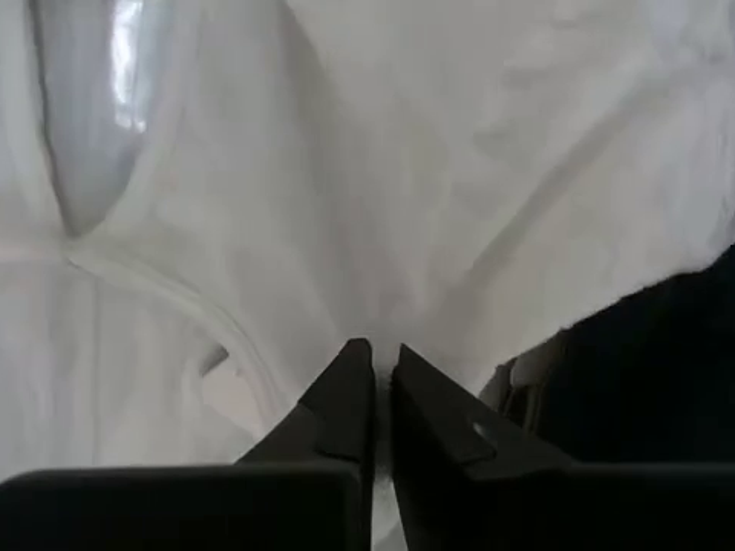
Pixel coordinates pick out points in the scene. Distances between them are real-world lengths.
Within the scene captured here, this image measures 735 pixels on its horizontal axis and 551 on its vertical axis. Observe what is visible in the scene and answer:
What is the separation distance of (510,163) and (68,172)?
12.4 cm

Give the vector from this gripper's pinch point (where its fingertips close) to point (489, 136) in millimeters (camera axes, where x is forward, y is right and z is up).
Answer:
(38, 33, 61)

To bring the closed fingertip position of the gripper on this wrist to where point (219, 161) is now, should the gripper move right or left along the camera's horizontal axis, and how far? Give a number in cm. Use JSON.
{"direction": "left", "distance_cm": 4.2}

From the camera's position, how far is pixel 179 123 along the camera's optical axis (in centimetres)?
12.6

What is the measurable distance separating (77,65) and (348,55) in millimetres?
68

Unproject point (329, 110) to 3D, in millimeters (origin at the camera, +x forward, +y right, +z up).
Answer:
(134, -10, 45)

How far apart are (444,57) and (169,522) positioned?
135 mm

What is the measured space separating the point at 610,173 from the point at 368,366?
0.11 m

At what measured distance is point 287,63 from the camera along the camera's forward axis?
0.420ft

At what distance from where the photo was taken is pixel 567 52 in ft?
0.48

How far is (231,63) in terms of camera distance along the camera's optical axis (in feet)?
0.41

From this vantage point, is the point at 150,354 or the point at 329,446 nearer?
the point at 329,446

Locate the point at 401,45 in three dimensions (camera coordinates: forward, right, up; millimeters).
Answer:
(134, 9, 62)

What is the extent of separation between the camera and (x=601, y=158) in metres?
0.16

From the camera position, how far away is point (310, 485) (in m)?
0.04

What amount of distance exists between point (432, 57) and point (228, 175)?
6.5 cm

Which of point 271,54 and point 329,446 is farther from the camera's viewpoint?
point 271,54

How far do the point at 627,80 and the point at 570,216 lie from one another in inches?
1.67

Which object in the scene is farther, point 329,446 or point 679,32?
point 679,32

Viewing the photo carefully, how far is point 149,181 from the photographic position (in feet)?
0.42

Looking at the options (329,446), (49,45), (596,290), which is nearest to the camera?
(329,446)

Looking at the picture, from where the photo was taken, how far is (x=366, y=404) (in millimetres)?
75

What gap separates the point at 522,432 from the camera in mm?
67

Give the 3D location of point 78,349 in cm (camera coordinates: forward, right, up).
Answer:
(14.2, -8.7, -2.2)

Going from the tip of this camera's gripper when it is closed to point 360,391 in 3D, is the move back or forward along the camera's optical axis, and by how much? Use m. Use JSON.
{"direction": "back", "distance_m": 0.030}

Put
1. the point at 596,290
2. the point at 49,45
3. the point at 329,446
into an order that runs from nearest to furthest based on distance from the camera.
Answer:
the point at 329,446 → the point at 49,45 → the point at 596,290

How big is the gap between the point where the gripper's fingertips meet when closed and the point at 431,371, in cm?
2.3
